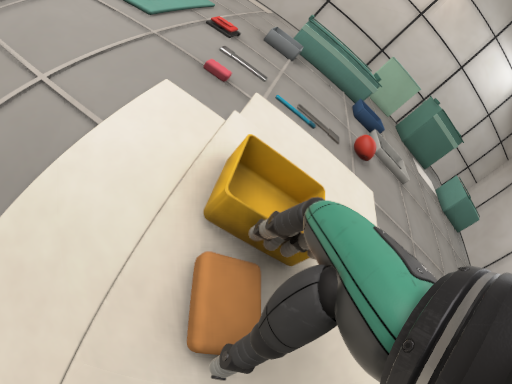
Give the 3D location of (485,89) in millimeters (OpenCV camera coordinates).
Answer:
(2136, -954, 1537)

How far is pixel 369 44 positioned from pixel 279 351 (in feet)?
7.42

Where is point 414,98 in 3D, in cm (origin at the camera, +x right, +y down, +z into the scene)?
(143.2, -84.5, 187.8)

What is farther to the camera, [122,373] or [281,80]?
[281,80]

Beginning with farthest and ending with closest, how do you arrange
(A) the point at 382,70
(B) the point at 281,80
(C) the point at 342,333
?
1. (A) the point at 382,70
2. (B) the point at 281,80
3. (C) the point at 342,333

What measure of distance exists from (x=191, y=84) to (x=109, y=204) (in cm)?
24.5

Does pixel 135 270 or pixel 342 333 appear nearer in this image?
pixel 342 333

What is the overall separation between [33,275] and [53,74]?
0.784 feet

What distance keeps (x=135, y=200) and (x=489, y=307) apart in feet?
0.79

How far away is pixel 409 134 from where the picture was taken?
1.18 m

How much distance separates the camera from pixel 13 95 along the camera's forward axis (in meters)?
0.17

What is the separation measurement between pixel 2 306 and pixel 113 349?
0.09 m

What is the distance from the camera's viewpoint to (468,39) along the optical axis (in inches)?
52.66

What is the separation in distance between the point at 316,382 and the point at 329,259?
0.21m

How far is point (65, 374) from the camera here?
0.11 metres

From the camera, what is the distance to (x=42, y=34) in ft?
0.75

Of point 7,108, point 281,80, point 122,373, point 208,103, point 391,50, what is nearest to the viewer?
point 122,373

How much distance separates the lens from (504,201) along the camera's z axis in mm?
1709

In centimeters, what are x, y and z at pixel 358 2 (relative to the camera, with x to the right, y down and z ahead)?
(81.0, -149.7, 150.0)

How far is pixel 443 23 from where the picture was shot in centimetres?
135.2

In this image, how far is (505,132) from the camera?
5.511 feet

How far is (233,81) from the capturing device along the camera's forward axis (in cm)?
44.1

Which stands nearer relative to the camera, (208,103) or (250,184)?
(250,184)
